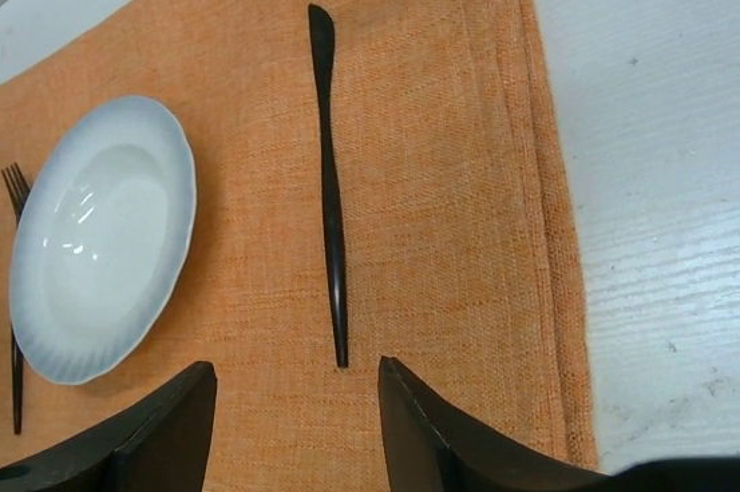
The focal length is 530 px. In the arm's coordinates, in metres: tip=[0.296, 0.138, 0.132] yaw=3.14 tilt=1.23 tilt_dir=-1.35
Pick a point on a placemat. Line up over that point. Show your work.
Placemat: at (465, 282)
Going straight down, the gripper lands at: (427, 401)
Error right in the picture ≈ 0.023 m
Error up in the picture ≈ 0.048 m
Picture right, in the arm's axes = (cos(yaw), sin(yaw)) = (cos(3.14), sin(3.14)) = (-1.000, 0.002)
Picture up, in the arm's axes = (-sin(yaw), cos(yaw)) = (-0.002, -1.000)
Move = error right * picture right + error up * picture up = 0.023 * (-1.000, 0.002) + 0.048 * (-0.002, -1.000) = (-0.023, -0.048) m
Target = tip + move = (0.296, 0.138) + (-0.023, -0.048) = (0.273, 0.090) m
Length of the move = sqrt((-0.023)^2 + (-0.048)^2) = 0.053 m
Already lined up (within 0.02 m)? 0.053 >= 0.02, so no
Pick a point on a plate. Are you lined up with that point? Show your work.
Plate: at (105, 231)
Going straight down, the gripper lands at: (427, 401)
Error right in the picture ≈ -0.210 m
Error up in the picture ≈ 0.126 m
Picture right, in the arm's axes = (cos(yaw), sin(yaw)) = (cos(3.14), sin(3.14)) = (-1.000, 0.002)
Picture up, in the arm's axes = (-sin(yaw), cos(yaw)) = (-0.002, -1.000)
Move = error right * picture right + error up * picture up = -0.210 * (-1.000, 0.002) + 0.126 * (-0.002, -1.000) = (0.210, -0.126) m
Target = tip + move = (0.296, 0.138) + (0.210, -0.126) = (0.506, 0.012) m
Length of the move = sqrt(0.210^2 + (-0.126)^2) = 0.245 m
Lined up (within 0.02 m)? 0.245 >= 0.02, so no
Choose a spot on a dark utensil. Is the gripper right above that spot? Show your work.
Dark utensil: at (321, 31)
Going straight down, the gripper lands at: (427, 401)
Error right in the picture ≈ -0.038 m
Error up in the picture ≈ 0.204 m
Picture right, in the arm's axes = (cos(yaw), sin(yaw)) = (cos(3.14), sin(3.14)) = (-1.000, 0.002)
Picture up, in the arm's axes = (-sin(yaw), cos(yaw)) = (-0.002, -1.000)
Move = error right * picture right + error up * picture up = -0.038 * (-1.000, 0.002) + 0.204 * (-0.002, -1.000) = (0.038, -0.204) m
Target = tip + move = (0.296, 0.138) + (0.038, -0.204) = (0.334, -0.066) m
Length of the move = sqrt(0.038^2 + (-0.204)^2) = 0.208 m
Lined up (within 0.02 m)? 0.208 >= 0.02, so no
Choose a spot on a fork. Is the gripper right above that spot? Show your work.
Fork: at (15, 182)
Going straight down, the gripper lands at: (427, 401)
Error right in the picture ≈ -0.341 m
Error up in the picture ≈ 0.203 m
Picture right, in the arm's axes = (cos(yaw), sin(yaw)) = (cos(3.14), sin(3.14)) = (-1.000, 0.002)
Picture up, in the arm's axes = (-sin(yaw), cos(yaw)) = (-0.002, -1.000)
Move = error right * picture right + error up * picture up = -0.341 * (-1.000, 0.002) + 0.203 * (-0.002, -1.000) = (0.341, -0.204) m
Target = tip + move = (0.296, 0.138) + (0.341, -0.204) = (0.637, -0.066) m
Length of the move = sqrt(0.341^2 + (-0.204)^2) = 0.397 m
Lined up (within 0.02 m)? 0.397 >= 0.02, so no
